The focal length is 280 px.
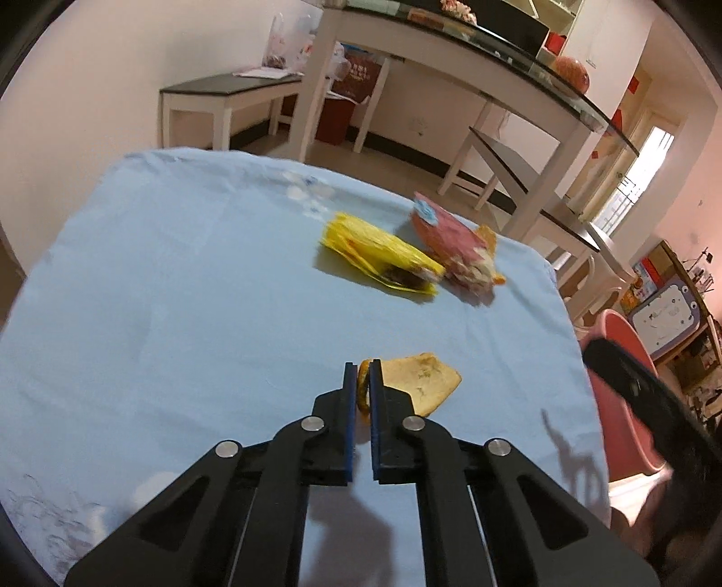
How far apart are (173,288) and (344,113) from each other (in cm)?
162.2

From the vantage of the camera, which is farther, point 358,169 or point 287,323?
point 358,169

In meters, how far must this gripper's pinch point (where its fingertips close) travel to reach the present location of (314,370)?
0.031

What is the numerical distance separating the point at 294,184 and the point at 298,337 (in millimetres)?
144

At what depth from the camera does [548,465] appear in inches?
5.54

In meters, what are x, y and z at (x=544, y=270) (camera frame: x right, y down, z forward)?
(0.214, -0.032, 0.273)

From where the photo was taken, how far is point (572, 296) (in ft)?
2.798

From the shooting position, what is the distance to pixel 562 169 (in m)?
0.471

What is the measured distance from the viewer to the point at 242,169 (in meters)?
0.221

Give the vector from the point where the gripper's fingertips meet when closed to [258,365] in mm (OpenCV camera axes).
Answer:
(-55, 1, 8)

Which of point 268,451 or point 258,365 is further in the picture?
point 258,365

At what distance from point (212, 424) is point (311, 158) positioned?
57.54 inches

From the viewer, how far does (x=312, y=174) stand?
23.7 centimetres

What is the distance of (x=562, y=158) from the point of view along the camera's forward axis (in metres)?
0.452

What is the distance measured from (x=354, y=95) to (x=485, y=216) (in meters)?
1.057

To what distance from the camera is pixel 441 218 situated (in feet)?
0.699

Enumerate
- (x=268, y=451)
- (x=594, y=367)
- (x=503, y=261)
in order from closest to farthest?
(x=268, y=451)
(x=594, y=367)
(x=503, y=261)

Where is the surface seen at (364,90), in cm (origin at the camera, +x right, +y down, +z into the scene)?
(1.5, -116.3, 124.2)

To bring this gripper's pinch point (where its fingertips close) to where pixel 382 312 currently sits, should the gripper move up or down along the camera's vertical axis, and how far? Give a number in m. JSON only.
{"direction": "up", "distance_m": 0.025}

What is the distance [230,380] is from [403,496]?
0.354 ft

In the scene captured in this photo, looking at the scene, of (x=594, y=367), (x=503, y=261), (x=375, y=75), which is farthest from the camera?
(x=375, y=75)

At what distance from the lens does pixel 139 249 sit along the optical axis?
0.149 metres

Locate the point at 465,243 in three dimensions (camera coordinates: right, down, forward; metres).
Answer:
(0.083, -0.043, 0.210)

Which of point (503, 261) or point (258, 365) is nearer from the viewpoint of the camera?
point (258, 365)

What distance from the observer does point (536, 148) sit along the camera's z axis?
1.339 m

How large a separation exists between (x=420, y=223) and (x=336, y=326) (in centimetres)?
10.8

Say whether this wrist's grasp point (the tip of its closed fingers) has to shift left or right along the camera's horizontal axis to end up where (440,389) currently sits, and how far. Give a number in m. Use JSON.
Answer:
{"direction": "right", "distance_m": 0.043}
